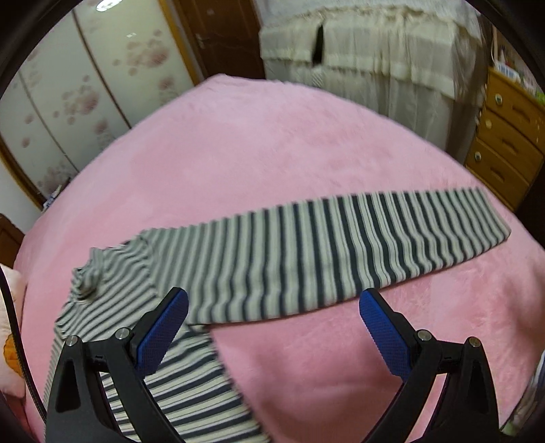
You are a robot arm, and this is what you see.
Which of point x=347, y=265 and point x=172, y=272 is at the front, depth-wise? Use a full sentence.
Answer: Between point x=347, y=265 and point x=172, y=272, the lens is nearest to point x=347, y=265.
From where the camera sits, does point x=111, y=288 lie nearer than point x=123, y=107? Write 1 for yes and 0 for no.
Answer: 1
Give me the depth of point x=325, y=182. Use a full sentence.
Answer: In camera coordinates, point x=325, y=182 has a depth of 11.4 inches.
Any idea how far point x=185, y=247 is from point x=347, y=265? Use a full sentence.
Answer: The straight-line distance between point x=185, y=247 and point x=347, y=265 is 8.4 inches.
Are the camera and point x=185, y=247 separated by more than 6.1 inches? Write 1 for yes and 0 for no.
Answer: 1
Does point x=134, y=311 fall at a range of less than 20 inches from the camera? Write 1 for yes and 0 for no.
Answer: 1
